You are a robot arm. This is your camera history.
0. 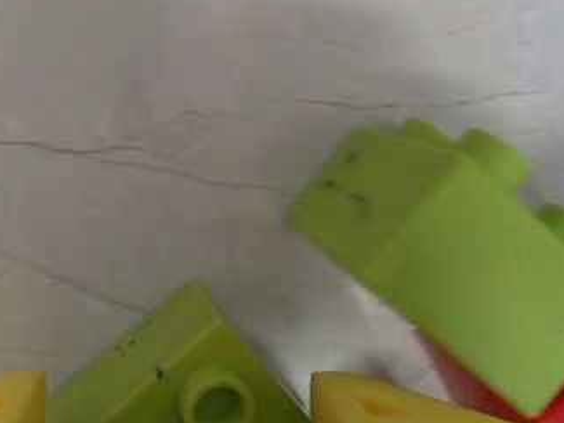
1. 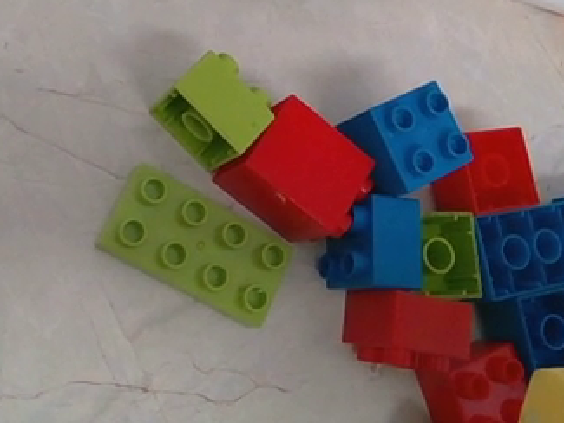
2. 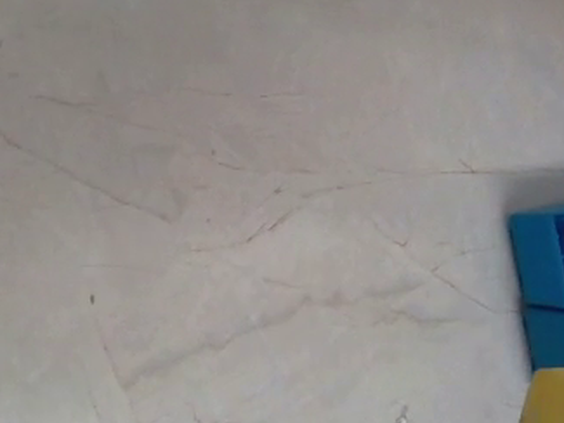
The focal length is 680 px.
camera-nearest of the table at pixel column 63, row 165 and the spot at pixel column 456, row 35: The table at pixel column 63, row 165
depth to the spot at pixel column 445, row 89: 25.3 centimeters
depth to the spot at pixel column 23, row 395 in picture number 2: 19.1 centimeters
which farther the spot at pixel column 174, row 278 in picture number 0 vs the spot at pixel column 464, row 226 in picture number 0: The spot at pixel column 174, row 278 in picture number 0
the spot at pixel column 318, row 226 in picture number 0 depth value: 10.0 centimeters
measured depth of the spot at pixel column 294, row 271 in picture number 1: 25.8 centimeters
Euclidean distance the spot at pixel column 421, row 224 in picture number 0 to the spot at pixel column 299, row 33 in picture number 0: 3.9 centimeters
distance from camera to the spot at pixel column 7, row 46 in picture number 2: 19.1 centimeters
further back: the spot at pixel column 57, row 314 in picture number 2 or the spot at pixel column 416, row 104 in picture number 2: The spot at pixel column 416, row 104 in picture number 2
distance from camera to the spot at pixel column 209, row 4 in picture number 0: 10.0 centimeters
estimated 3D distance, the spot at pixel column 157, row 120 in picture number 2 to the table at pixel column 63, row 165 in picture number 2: 3.3 centimeters
